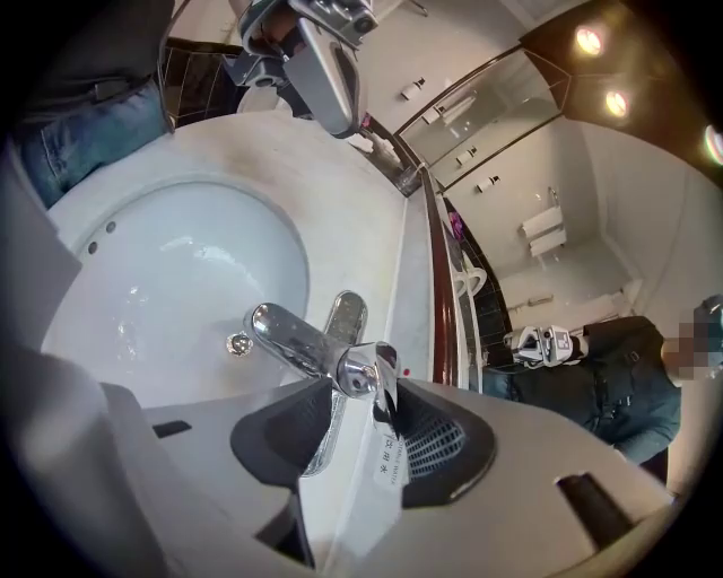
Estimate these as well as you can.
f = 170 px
Tell me which of pixel (517, 283) and pixel (417, 300) is more distant from the lens.
A. pixel (517, 283)
B. pixel (417, 300)
-> A.
am i right that pixel (472, 207) is further from camera than pixel (319, 195)
A. No
B. Yes
-> B.
What depth would a depth sensor at the camera report for pixel (430, 221)?
A. 889 mm
B. 424 mm
C. 3910 mm
D. 1864 mm
-> B.
Can you tell me whether pixel (404, 296) or pixel (433, 163) is closer to the camera?
A. pixel (404, 296)
B. pixel (433, 163)
-> A.
